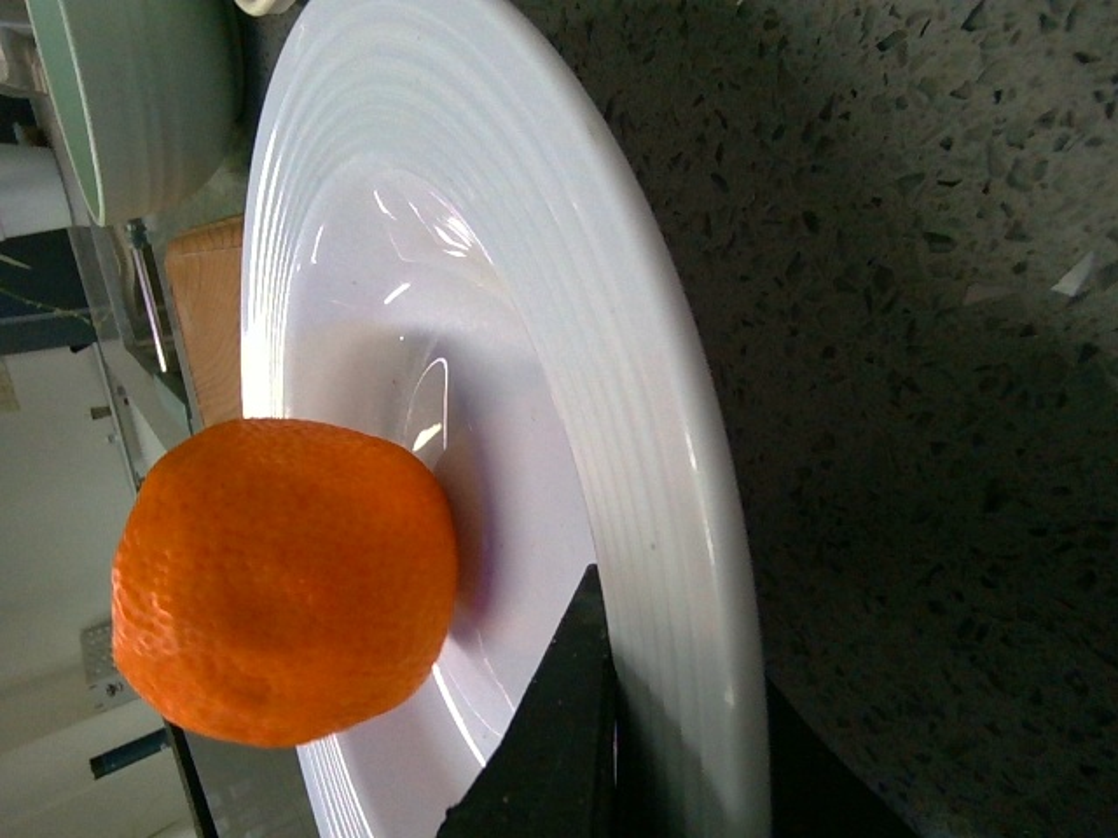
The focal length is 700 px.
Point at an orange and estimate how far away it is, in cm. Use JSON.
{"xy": [280, 575], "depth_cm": 13.1}
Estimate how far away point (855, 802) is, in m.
0.061
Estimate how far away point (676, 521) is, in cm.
6.4
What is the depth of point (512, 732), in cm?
6.8
